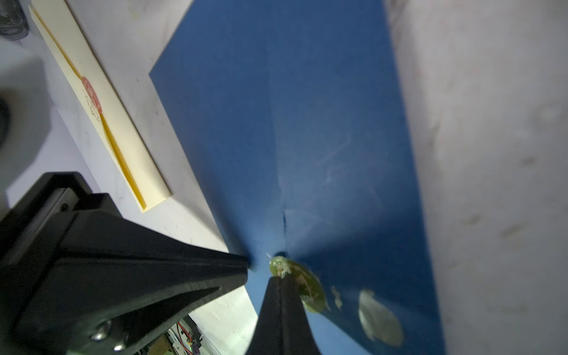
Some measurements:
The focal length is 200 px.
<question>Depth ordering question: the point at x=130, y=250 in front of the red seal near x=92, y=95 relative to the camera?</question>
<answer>Yes</answer>
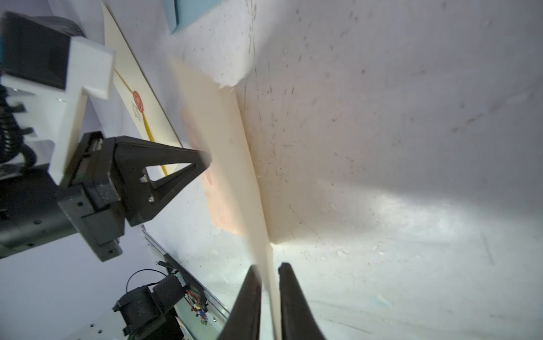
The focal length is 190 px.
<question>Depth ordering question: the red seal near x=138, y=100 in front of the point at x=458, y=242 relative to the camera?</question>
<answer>No</answer>
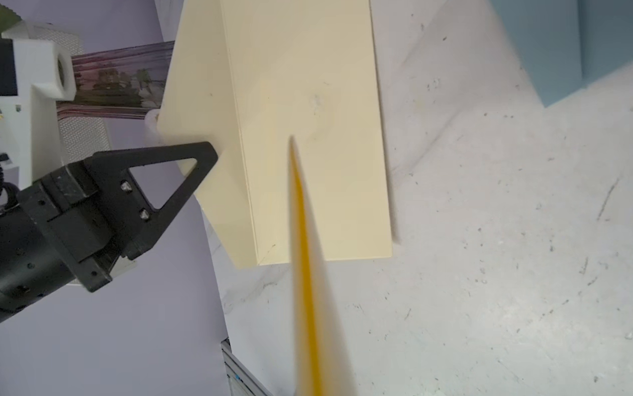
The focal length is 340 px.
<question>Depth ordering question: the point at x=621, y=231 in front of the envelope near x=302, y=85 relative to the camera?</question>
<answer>Yes</answer>
